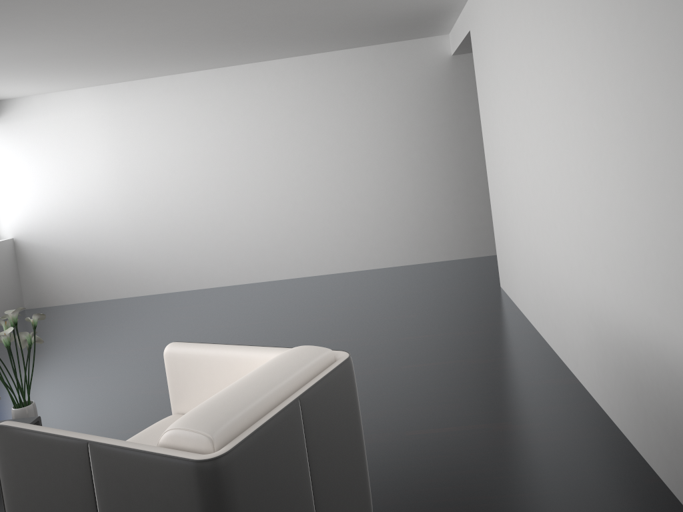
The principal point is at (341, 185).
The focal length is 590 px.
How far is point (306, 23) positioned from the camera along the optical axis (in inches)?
199

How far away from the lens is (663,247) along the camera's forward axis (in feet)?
6.25

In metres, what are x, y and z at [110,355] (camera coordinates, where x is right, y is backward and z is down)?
(-1.84, -4.67, 1.35)

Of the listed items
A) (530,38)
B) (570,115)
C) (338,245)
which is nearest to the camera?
(570,115)

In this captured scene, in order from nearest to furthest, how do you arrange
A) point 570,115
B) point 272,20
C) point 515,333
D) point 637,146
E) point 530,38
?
point 637,146 < point 570,115 < point 530,38 < point 515,333 < point 272,20

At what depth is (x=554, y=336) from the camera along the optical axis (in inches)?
137

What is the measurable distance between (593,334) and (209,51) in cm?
433

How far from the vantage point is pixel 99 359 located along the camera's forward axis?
4600mm

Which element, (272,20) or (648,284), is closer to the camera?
(648,284)

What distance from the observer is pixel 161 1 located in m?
3.88

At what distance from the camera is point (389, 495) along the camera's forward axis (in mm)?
2294

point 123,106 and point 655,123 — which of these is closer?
point 655,123

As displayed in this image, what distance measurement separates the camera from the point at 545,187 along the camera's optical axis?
3.26 m

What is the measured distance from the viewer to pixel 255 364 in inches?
86.4

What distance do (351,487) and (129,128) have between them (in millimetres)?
5735

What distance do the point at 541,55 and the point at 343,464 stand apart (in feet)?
7.15

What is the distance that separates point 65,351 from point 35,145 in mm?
2987

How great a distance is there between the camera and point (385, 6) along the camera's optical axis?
15.8ft

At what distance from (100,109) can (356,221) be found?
10.6 ft

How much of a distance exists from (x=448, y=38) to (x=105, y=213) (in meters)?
4.42

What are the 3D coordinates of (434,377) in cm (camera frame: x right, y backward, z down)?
(54, -338, 111)

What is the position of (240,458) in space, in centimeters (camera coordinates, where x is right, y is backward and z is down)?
(-25, -146, 68)
